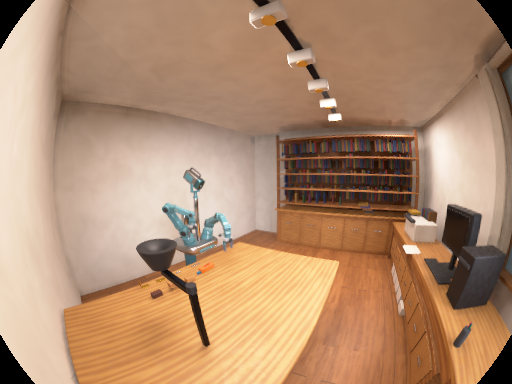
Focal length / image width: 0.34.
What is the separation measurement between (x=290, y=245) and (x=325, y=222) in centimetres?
105.6

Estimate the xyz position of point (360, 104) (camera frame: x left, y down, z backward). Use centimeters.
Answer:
(-179.8, -150.5, -240.6)

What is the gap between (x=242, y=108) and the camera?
2.97 meters

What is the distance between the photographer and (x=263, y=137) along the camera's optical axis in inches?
203.33

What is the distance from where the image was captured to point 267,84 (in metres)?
2.07

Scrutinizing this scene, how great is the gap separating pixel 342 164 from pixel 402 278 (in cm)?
265.8

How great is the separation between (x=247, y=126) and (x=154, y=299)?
4.06 metres

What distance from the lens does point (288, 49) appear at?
4.265 ft

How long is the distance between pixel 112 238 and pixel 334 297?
3487 mm

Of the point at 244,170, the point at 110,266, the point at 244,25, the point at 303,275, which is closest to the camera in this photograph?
the point at 244,25

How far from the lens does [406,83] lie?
4.537 feet

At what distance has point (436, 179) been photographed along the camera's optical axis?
2.18 meters

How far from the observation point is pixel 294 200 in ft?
14.91

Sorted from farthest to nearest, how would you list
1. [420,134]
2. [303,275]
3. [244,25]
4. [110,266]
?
1. [420,134]
2. [110,266]
3. [303,275]
4. [244,25]

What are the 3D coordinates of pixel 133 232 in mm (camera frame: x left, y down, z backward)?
(2056, 680, -2414)

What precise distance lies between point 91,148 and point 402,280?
4.75 m

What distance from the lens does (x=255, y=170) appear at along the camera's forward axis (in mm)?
5423

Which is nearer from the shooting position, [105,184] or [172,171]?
[105,184]

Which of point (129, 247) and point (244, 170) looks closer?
point (129, 247)

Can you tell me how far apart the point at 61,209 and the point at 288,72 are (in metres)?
3.55

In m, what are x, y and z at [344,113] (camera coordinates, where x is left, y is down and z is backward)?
(-1.752, -1.554, -2.954)

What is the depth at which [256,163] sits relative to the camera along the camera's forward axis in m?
5.38

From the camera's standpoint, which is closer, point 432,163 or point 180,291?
point 180,291
